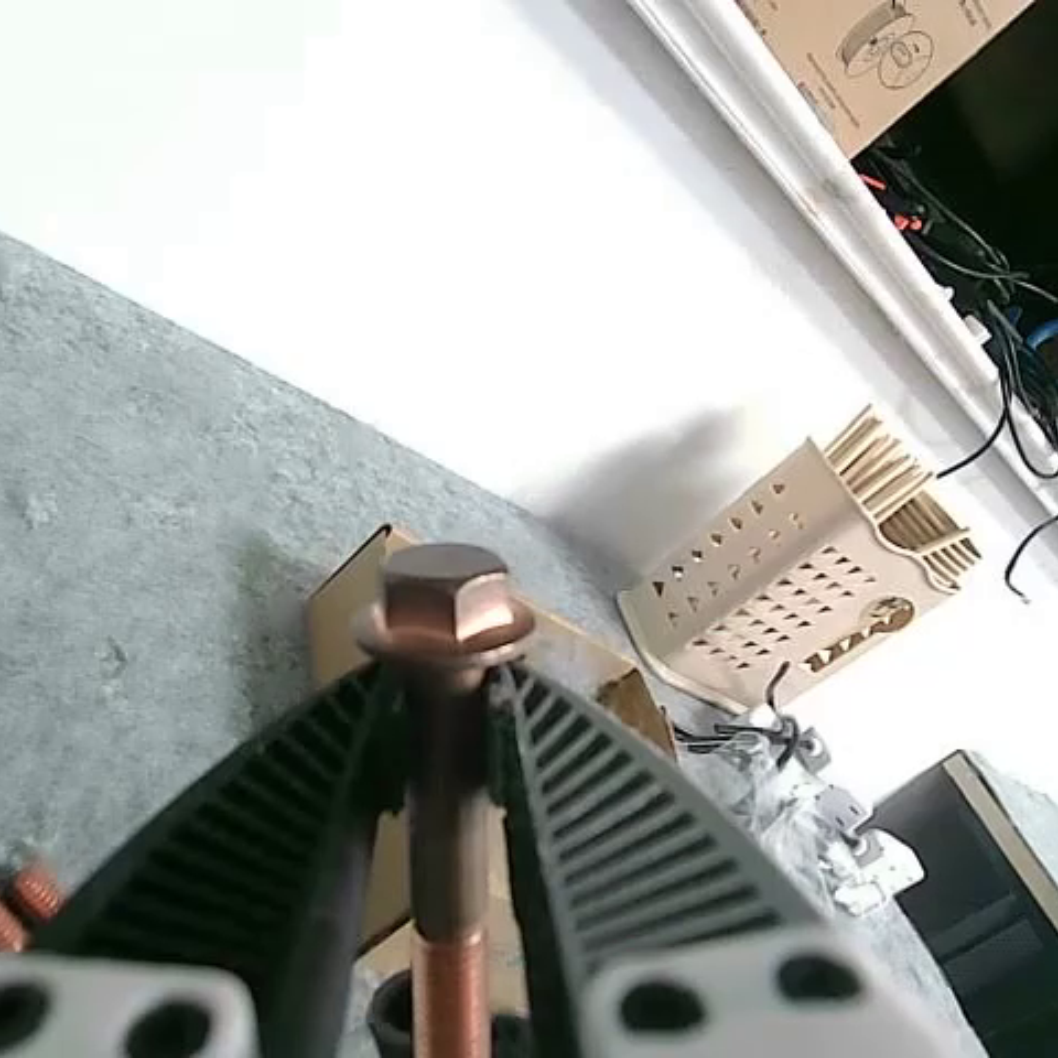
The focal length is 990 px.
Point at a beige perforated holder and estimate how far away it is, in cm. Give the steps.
Location: (836, 552)
Edge pixels: (672, 682), (931, 477)
Size in the image = √((931 - 672)² + (682 - 477)²) = 330 px
True size ≈ 19.9 cm
Distance = focal length · true size / size in the image = 990 · 19.9 / 330 = 59.7 cm
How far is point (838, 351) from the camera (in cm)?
63.4
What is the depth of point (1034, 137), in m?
0.726
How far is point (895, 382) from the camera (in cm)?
67.1
